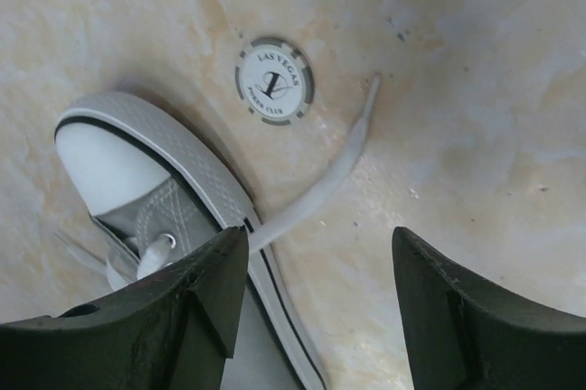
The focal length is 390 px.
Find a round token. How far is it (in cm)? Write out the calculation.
Location: (272, 72)
Endpoints: (252, 43), (296, 119)
Span in pixels = √((296 − 252)² + (119 − 43)²) = 88 px
Actual span ≈ 3.8 cm
Depth = focal length × actual span / span in pixels = 390 × 3.8 / 88 = 16.8 cm
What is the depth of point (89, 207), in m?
0.211
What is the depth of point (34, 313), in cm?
44.8
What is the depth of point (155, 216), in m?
0.193
